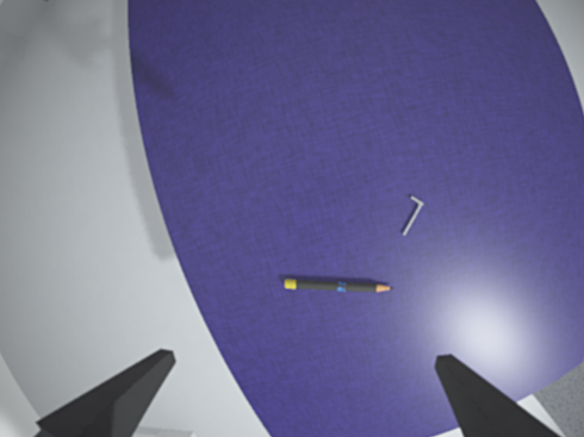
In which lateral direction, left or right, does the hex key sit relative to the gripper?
Right for the hex key.
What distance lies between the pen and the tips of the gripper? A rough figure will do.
Distance is 20 centimetres.
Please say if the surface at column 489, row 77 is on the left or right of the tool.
From what I can see, right.
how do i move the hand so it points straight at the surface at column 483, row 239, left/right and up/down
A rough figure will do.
Just 20 centimetres to the right and 1 centimetre up.
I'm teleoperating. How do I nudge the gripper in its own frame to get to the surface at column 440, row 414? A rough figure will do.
The move is 20 centimetres to the right, 27 centimetres down and 20 centimetres forward.
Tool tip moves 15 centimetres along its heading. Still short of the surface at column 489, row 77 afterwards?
yes
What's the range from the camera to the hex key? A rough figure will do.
About 27 centimetres from the camera.
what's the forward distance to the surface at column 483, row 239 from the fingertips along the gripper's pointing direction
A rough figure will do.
About 20 centimetres.
